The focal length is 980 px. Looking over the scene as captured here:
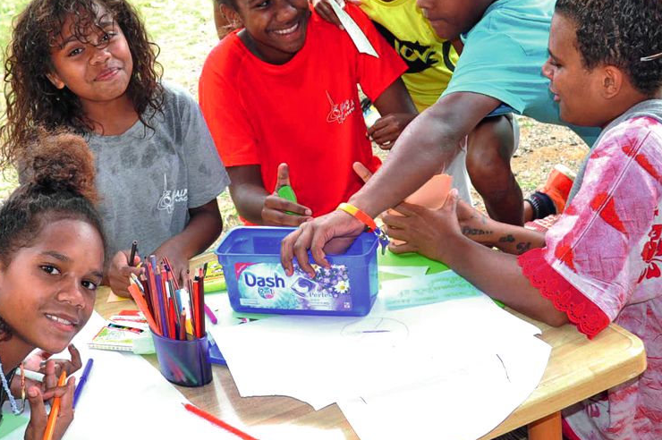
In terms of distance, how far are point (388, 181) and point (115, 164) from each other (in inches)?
28.9

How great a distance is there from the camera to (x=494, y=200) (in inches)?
112

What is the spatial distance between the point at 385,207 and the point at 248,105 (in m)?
0.85

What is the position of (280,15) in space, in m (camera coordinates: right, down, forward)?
(-0.14, -0.56, 2.66)

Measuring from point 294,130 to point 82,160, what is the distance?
1177 millimetres

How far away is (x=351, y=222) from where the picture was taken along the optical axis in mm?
1852

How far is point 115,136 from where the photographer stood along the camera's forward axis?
96.2 inches

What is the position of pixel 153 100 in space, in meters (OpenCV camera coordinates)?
(-0.45, -0.31, 2.48)

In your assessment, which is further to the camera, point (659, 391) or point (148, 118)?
point (148, 118)

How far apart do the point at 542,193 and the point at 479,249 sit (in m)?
1.61

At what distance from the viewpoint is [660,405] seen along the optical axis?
205 cm

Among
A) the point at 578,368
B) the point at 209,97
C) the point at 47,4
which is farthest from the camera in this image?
the point at 209,97

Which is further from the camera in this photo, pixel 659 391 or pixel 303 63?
pixel 303 63

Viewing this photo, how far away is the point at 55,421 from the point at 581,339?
2.83 feet

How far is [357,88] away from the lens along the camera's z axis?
114 inches

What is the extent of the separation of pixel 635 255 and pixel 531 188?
2.10 meters

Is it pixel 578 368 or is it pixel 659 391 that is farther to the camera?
pixel 659 391

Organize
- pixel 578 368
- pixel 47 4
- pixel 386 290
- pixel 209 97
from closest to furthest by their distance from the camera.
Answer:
pixel 578 368, pixel 386 290, pixel 47 4, pixel 209 97

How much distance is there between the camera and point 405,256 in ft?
6.65

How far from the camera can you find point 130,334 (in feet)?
6.07

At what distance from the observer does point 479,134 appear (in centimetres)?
281

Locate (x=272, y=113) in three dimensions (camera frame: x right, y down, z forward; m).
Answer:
(-0.17, -0.31, 2.82)

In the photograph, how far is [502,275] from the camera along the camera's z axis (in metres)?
1.77
